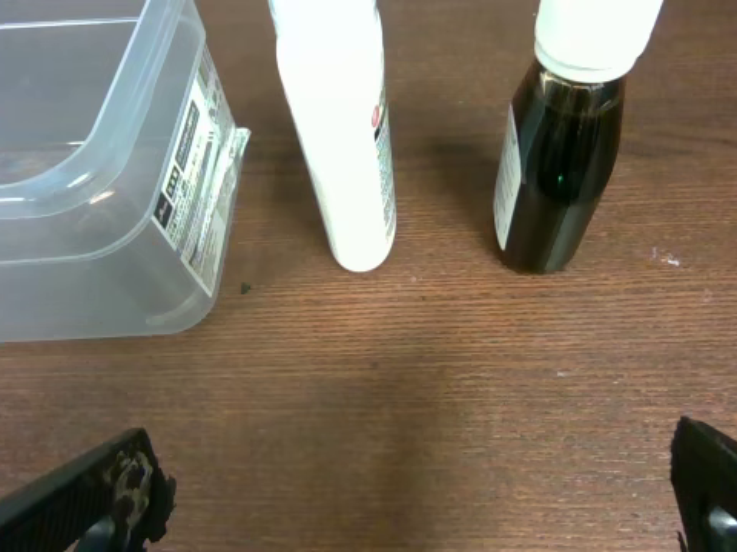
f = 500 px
Where along the depth axis is point [335, 428], counting from the camera? A rough figure will do.
=> approximately 0.19 meters
From where this photo was taken, how far away is point [209, 324]? A rough figure will do.
=> approximately 0.21 meters
depth of point [373, 348]
A rough figure will do.
=> approximately 0.20 meters
What depth would a depth sensor at the camera report for point [504, 123]? A rough figure will do.
=> approximately 0.25 meters
Camera distance of point [39, 410]? A rough figure will do.
=> approximately 0.20 meters
Not the pixel distance, the real one: how far is point [464, 157] from point [39, 410]? A rough figure will do.
=> approximately 0.21 meters
Point [464, 157] is it farther from camera than point [307, 451]?
=> yes
